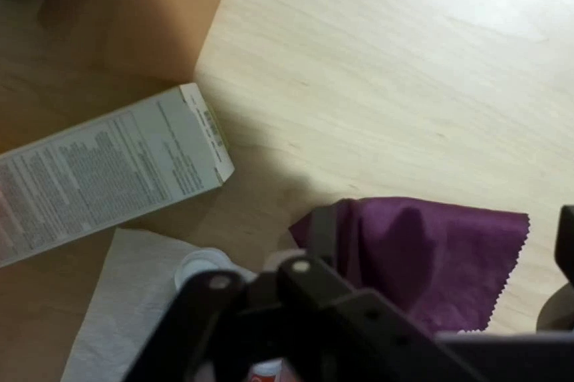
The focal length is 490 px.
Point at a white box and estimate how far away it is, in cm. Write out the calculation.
Location: (102, 175)
Edges: (68, 127), (107, 228)
Size in the image = sqrt((107 - 68)^2 + (228 - 127)^2) = 108 px
Physical size ≈ 5.1 cm
Depth = focal length * physical size / size in the image = 490 * 5.1 / 108 = 23.1 cm
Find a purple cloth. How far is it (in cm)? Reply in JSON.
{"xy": [457, 257], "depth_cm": 27.7}
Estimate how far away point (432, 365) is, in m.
0.078
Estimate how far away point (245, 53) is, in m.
0.256
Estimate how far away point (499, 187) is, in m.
0.280
